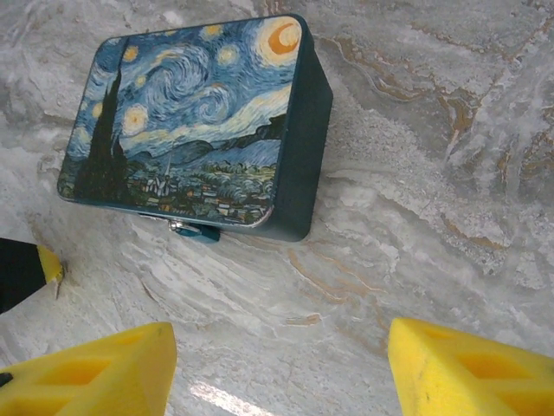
So how far away from us is pixel x=450, y=202 in this picture in inches?
~8.3 inches

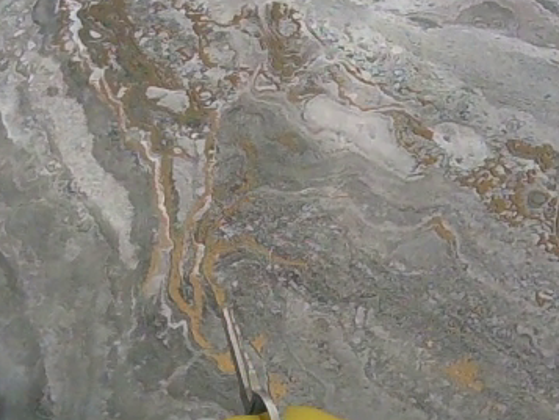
So how far away from us is pixel x=545, y=152 in this picture in inches?
~6.9 inches

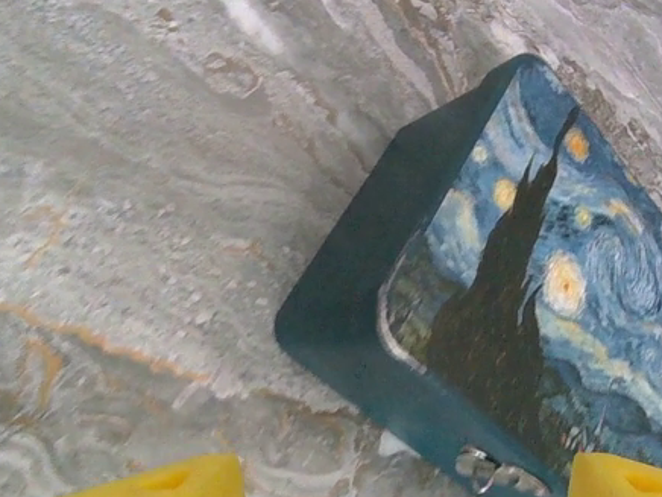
So how far away from us is pixel x=359, y=389 in this picture in inches?
~8.3 inches

